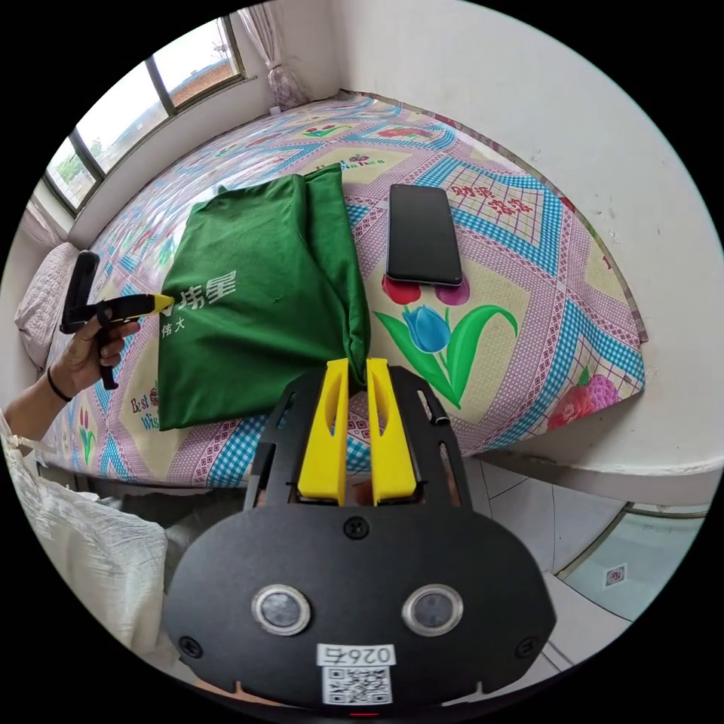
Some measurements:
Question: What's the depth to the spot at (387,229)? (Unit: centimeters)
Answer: Roughly 27cm from the viewpoint.

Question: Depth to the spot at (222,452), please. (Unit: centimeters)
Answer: 23cm or so.

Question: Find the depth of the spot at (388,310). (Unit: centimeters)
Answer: Maybe 24cm.

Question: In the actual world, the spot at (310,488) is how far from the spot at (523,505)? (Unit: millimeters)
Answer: That's roughly 1433mm.

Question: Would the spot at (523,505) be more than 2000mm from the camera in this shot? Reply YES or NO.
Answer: NO.

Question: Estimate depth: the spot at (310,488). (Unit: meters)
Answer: Looks like 0.06m.

